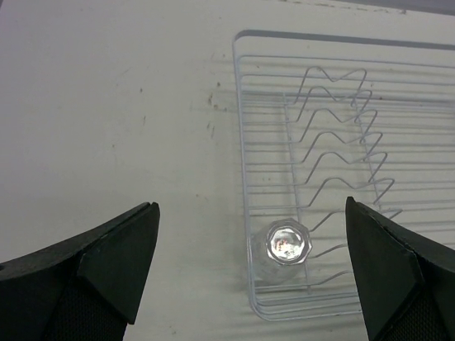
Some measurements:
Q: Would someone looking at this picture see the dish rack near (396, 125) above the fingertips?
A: yes
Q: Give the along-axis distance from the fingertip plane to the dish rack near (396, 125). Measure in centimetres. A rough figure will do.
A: 30
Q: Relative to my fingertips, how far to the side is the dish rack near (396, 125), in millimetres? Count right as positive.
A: 211
